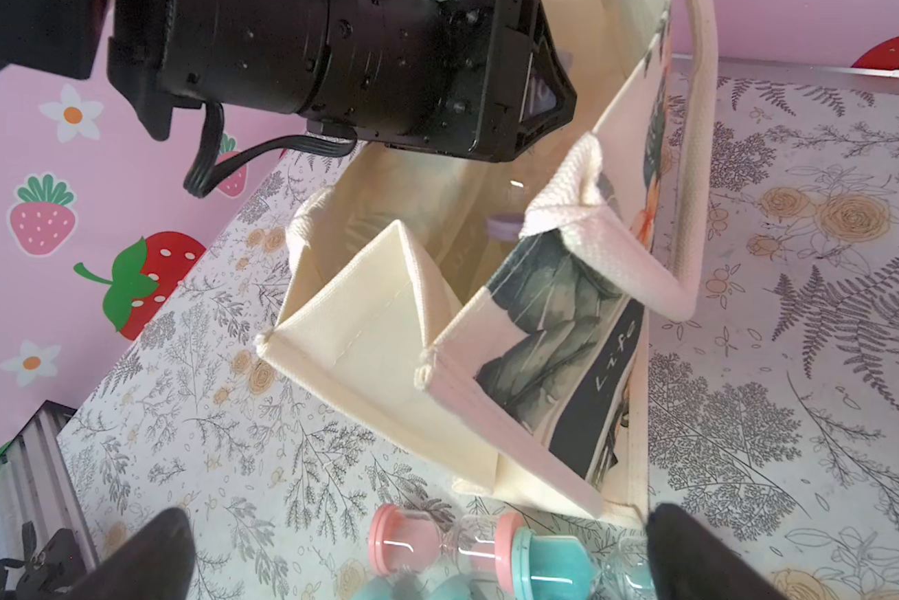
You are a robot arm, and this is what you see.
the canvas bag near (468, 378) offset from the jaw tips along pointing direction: 0.04 m
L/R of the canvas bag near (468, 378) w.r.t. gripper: right
